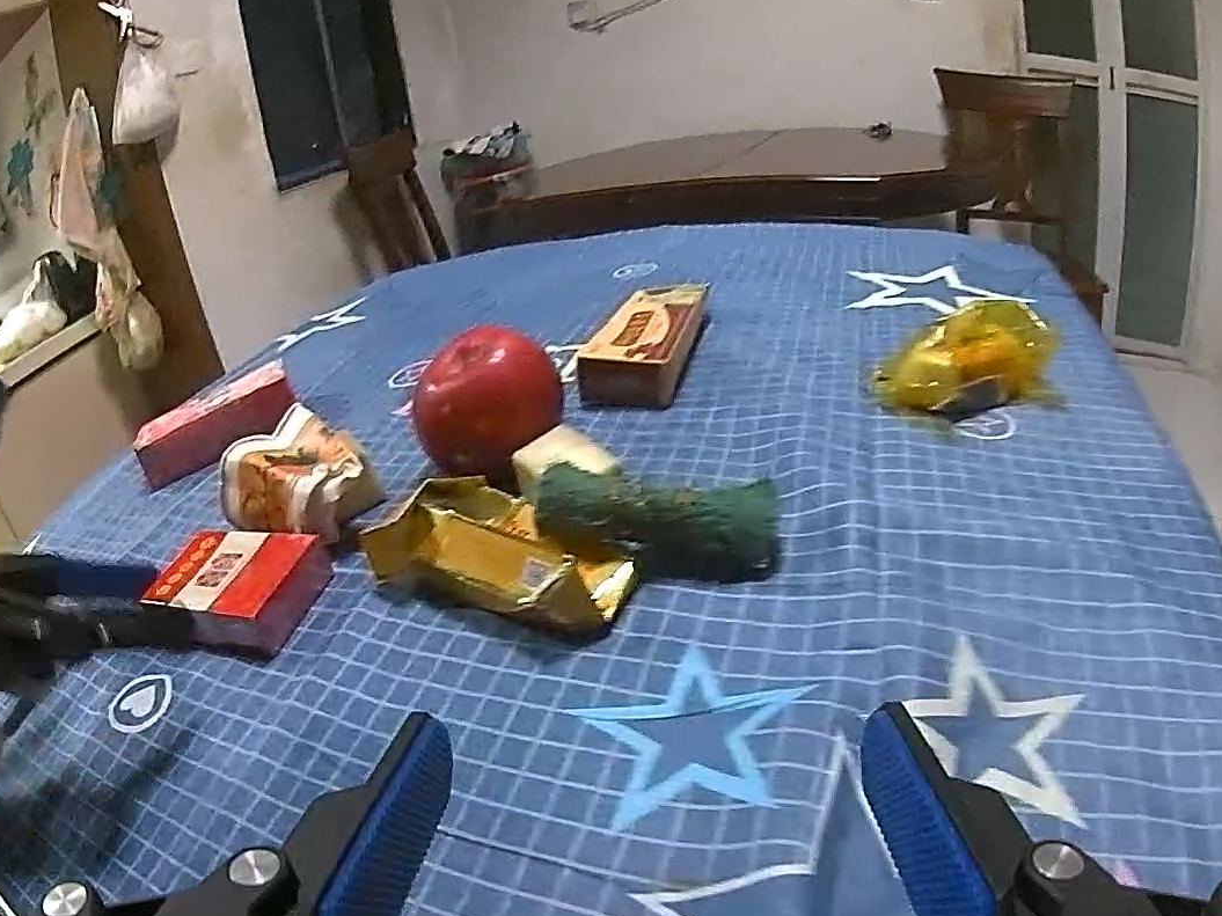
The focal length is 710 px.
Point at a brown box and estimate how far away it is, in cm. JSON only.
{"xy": [636, 359], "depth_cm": 37.9}
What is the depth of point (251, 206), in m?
1.401
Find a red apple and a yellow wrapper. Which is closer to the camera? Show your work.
Red apple: at (488, 390), depth ≈ 31.5 cm
Yellow wrapper: at (468, 542), depth ≈ 26.0 cm
Depths: 26.0 < 31.5
Answer: yellow wrapper
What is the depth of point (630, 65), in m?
1.911
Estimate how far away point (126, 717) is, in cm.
24.0
